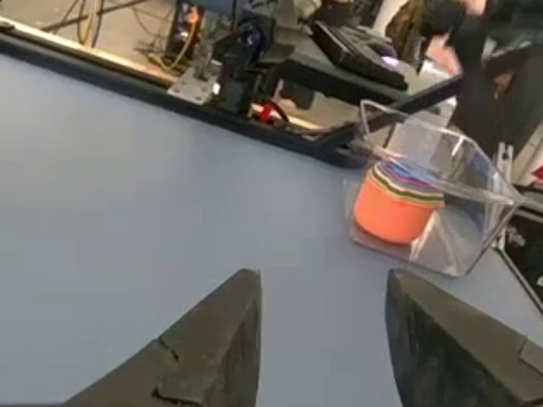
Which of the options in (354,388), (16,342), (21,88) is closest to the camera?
(16,342)

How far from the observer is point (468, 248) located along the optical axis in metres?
0.551

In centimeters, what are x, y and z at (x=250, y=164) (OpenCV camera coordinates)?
(-2.6, -4.7, 66.3)

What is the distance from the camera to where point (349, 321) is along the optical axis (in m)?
0.430

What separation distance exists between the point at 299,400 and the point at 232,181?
30.6 centimetres

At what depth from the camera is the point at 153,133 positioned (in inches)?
25.40

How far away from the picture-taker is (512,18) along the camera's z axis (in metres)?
0.541

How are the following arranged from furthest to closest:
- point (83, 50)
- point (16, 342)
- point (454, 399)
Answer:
point (83, 50) > point (16, 342) > point (454, 399)

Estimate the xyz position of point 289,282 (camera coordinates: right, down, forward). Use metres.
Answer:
(0.015, 0.064, 0.450)

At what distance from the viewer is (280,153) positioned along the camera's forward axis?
73.6 cm

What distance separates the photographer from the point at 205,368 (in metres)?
0.066

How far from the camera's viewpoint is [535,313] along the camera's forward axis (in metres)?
0.562

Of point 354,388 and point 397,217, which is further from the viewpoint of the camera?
point 397,217

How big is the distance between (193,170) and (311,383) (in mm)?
298

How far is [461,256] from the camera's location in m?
0.556

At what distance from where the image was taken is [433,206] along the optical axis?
1.765 feet

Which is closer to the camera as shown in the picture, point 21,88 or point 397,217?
point 397,217

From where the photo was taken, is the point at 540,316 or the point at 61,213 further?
the point at 540,316

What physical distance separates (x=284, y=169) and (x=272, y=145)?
7.7 cm

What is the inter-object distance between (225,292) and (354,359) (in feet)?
1.039

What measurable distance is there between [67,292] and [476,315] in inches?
12.36

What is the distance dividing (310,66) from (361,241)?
2.189 ft

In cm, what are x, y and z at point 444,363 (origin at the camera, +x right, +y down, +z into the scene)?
(2.4, 2.2, 7.8)
